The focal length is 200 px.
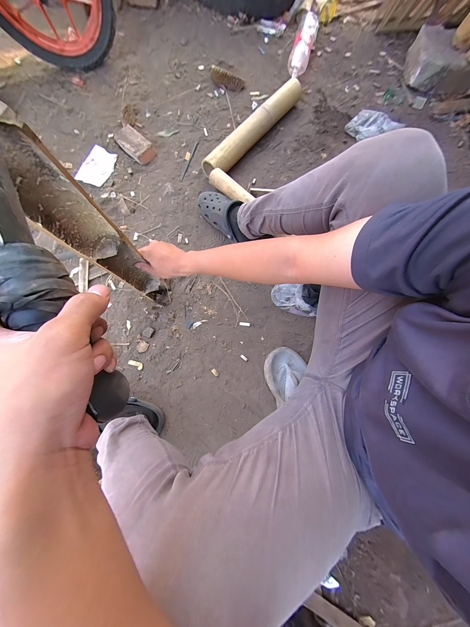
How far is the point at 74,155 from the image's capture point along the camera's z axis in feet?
2.636

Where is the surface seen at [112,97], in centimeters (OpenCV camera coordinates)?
(-51.7, -91.4, 86.3)

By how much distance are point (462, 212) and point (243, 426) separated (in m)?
0.586

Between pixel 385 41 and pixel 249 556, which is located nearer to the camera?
pixel 249 556

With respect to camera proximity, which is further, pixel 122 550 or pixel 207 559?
pixel 207 559

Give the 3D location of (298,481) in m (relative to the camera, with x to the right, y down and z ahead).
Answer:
(0.079, 0.207, 0.251)

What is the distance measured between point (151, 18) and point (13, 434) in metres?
1.695

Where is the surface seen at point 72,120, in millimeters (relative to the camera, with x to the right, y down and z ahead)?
(-658, -780, 824)

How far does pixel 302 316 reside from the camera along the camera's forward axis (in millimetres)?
633

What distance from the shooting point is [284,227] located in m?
0.492

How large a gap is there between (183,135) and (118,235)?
73.6cm

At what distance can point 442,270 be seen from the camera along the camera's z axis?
193mm

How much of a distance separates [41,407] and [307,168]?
99.0 centimetres

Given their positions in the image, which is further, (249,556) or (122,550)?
(249,556)

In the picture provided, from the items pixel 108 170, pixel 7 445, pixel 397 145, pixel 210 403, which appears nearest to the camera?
pixel 7 445

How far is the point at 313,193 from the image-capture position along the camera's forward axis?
0.373 meters

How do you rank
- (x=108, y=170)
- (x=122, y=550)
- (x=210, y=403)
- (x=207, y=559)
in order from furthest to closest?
(x=108, y=170), (x=210, y=403), (x=207, y=559), (x=122, y=550)

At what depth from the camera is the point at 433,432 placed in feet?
0.590

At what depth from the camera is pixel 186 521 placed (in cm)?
18.4

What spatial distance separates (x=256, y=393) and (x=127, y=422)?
32.5cm

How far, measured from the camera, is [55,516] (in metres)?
0.101

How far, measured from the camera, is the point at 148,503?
21.5 centimetres

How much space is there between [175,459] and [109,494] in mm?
88
